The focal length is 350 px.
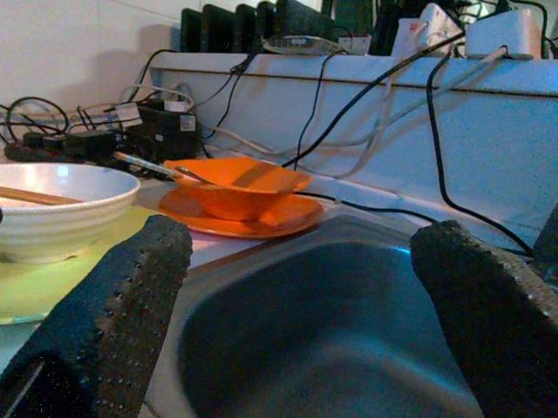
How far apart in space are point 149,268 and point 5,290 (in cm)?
25.9

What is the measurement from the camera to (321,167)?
609 mm

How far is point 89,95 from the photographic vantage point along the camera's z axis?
2.595 feet

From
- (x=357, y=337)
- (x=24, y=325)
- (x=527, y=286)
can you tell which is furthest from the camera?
(x=357, y=337)

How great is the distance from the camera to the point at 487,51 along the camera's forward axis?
403 millimetres

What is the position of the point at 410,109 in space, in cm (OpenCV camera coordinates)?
(18.4, -13.5, 48.5)

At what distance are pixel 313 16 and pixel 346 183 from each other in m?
0.37

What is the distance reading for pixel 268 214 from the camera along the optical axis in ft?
1.55

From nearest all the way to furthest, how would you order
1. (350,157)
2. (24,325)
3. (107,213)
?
(24,325) → (107,213) → (350,157)

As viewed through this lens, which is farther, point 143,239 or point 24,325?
point 24,325

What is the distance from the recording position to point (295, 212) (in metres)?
0.48

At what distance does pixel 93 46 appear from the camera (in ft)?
2.54

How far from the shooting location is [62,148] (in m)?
0.62

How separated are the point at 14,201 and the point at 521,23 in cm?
54.2

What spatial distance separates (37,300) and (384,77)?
1.478 feet

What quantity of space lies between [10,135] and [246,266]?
0.62 meters

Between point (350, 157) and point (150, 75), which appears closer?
point (350, 157)

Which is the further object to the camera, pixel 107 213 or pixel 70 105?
pixel 70 105

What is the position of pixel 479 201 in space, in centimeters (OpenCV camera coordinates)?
(26.5, -0.6, 45.8)

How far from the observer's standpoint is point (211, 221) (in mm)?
448

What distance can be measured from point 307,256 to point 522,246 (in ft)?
0.86

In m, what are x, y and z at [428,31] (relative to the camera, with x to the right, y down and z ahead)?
(0.203, -0.236, 0.468)

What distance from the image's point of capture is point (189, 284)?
0.31 m
